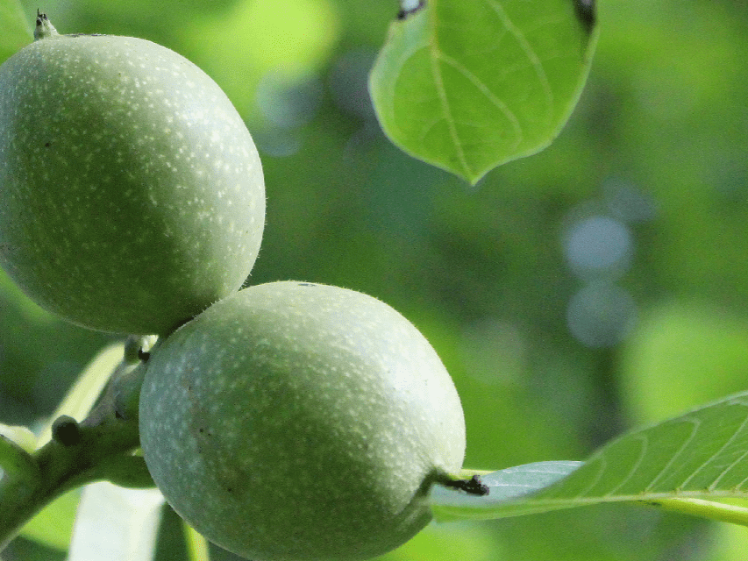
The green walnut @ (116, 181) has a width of 4.8 centimetres.
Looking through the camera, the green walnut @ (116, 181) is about 25.4 centimetres away.
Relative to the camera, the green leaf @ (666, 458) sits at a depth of 24.7 centimetres.
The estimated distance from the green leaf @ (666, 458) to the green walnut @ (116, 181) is 9.1 centimetres.
